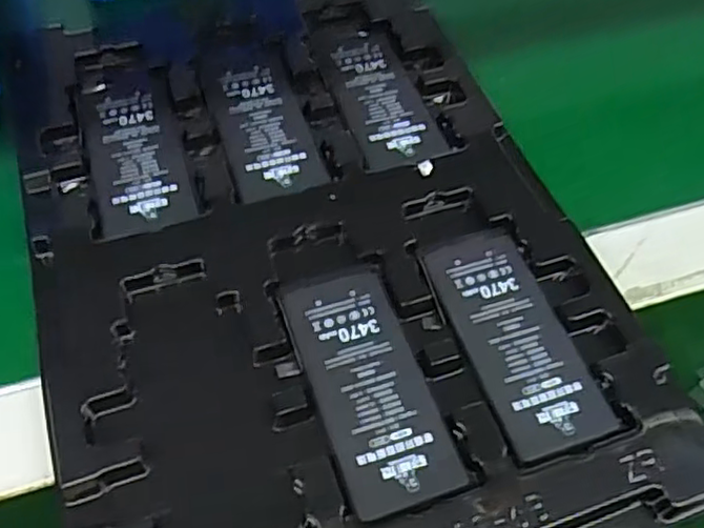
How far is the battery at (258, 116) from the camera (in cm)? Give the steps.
Edges: (236, 48), (287, 194)
Physical size ≈ 7.7 cm
Size in the image = √((287 - 236)² + (194 - 48)²) = 155 px
Focal length ≈ 690 px
Depth = focal length × physical size / size in the image = 690 × 7.7 / 155 = 34.3 cm
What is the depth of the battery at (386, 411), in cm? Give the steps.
Edges: (333, 277), (416, 505)
Physical size ≈ 9.3 cm
Size in the image = √((416 - 333)² + (505 - 277)²) = 243 px
Depth = focal length × physical size / size in the image = 690 × 9.3 / 243 = 26.4 cm
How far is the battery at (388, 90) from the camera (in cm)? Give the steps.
Edges: (347, 27), (411, 164)
Physical size ≈ 7.8 cm
Size in the image = √((411 - 347)² + (164 - 27)²) = 151 px
Depth = focal length × physical size / size in the image = 690 × 7.8 / 151 = 35.6 cm
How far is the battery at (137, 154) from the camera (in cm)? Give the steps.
Edges: (107, 68), (139, 234)
Physical size ≈ 8.1 cm
Size in the image = √((139 - 107)² + (234 - 68)²) = 169 px
Depth = focal length × physical size / size in the image = 690 × 8.1 / 169 = 33.1 cm
